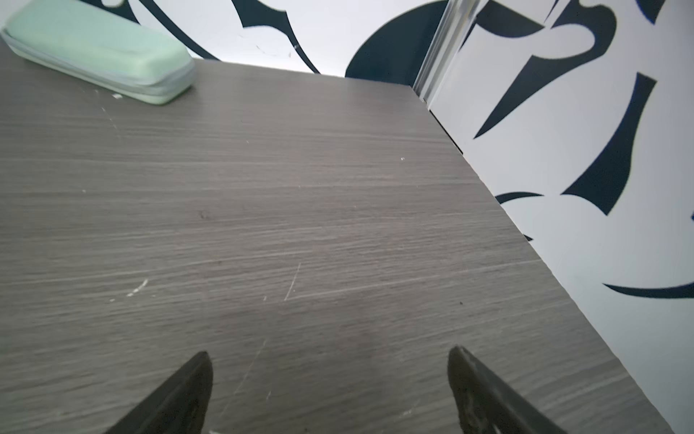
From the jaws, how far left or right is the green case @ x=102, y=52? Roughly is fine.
Close to 9 inches left.

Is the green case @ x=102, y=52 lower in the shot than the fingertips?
No.

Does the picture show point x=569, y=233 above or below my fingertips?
In the picture, point x=569, y=233 is above the fingertips.

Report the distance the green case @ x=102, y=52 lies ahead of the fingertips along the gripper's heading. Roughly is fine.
That'd be 8 inches.

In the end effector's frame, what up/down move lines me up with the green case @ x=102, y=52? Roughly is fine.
Go 5 inches up.

